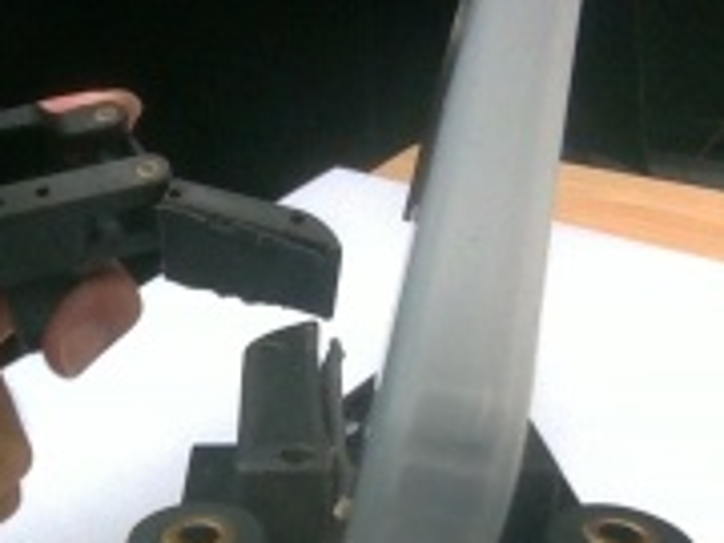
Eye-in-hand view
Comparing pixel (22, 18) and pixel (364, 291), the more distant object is pixel (22, 18).
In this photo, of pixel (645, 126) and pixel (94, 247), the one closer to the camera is pixel (94, 247).
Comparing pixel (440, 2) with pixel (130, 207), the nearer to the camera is pixel (130, 207).
